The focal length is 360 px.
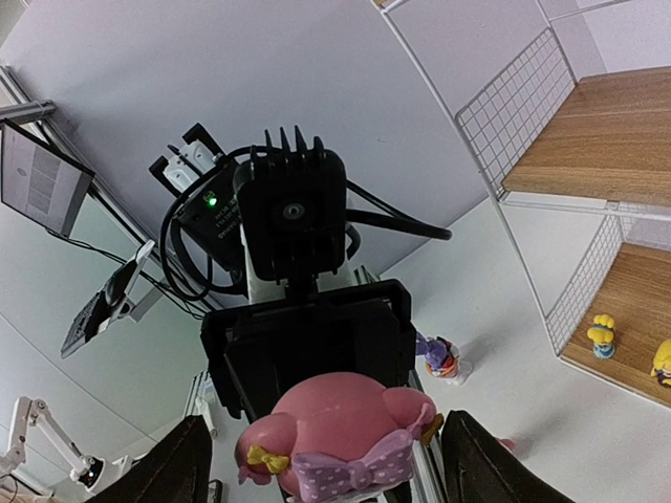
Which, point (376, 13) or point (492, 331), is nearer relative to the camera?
point (492, 331)

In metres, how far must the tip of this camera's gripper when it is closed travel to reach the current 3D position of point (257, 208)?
0.074

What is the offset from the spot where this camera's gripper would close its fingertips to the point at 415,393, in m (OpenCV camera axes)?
(0.025, -0.012, 0.001)

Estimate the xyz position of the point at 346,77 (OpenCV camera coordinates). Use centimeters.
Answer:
(3.3, -31.6, 59.8)

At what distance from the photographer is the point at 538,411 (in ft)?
1.085

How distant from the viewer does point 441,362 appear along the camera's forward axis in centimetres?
41.4

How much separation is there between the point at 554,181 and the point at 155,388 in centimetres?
159.3

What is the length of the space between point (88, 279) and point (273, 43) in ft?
3.388

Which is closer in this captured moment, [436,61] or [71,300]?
[436,61]

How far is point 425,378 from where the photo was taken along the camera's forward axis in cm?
48.1

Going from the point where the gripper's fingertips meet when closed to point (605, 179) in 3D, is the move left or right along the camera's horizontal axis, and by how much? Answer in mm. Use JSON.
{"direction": "right", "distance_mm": 176}

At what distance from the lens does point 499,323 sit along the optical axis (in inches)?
18.22

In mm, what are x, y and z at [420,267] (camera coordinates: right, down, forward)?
(180, 30, 686)

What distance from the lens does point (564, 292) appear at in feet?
1.087

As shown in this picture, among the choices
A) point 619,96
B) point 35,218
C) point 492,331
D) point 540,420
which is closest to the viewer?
point 619,96

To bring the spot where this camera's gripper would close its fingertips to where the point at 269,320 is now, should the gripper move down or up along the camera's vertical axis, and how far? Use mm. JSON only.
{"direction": "up", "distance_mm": 23}

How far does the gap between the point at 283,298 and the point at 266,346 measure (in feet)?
0.124

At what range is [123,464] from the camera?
73.9 centimetres

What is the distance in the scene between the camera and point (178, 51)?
545mm

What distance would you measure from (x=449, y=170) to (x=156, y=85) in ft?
1.944

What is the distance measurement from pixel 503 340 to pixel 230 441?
0.540 m

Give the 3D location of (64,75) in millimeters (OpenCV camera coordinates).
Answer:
(-526, -352, 526)

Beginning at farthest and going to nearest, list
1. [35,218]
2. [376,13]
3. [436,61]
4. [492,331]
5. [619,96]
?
[35,218]
[436,61]
[376,13]
[492,331]
[619,96]

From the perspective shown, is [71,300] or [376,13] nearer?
[376,13]

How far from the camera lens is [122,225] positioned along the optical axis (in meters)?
0.654

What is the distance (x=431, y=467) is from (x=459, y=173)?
21.77 inches

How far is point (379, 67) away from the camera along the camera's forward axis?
594mm
